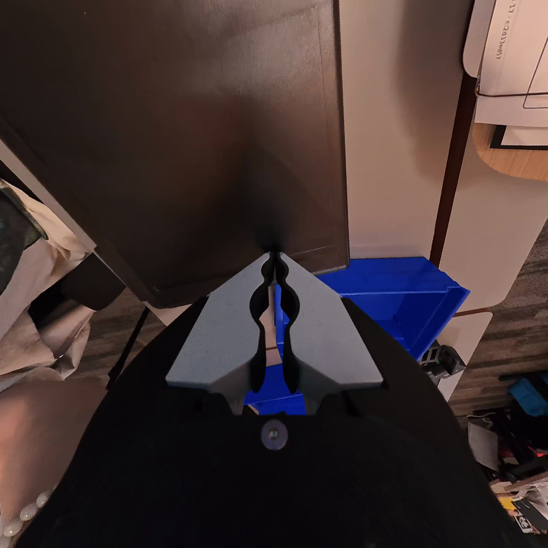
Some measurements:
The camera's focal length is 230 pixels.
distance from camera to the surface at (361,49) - 25 cm
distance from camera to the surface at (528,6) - 15 cm
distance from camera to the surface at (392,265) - 41 cm
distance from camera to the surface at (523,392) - 235 cm
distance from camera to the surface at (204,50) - 9 cm
